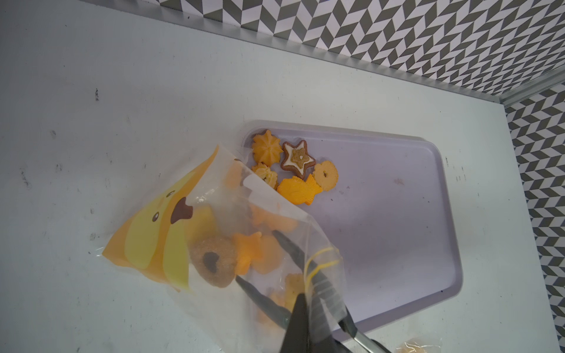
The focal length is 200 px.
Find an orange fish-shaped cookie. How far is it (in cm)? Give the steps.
Pixel: (297, 190)
Opposite edges: (289, 178), (313, 199)
Apparent size = sqrt((313 - 289)**2 + (199 - 178)**2) = 32 px
Actual size ~ 4.4 cm
Depth = focal length * actual size / apparent size = 200 * 4.4 / 32 = 27.5 cm
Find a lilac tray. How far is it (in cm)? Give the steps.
Pixel: (383, 216)
Opposite edges: (327, 127), (438, 302)
Apparent size = sqrt((438 - 327)**2 + (302 - 127)**2) = 207 px
Actual size ~ 34.5 cm
Depth = focal length * actual size / apparent size = 200 * 34.5 / 207 = 33.3 cm
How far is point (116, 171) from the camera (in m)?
0.210
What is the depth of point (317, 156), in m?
0.306
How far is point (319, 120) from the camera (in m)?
0.326
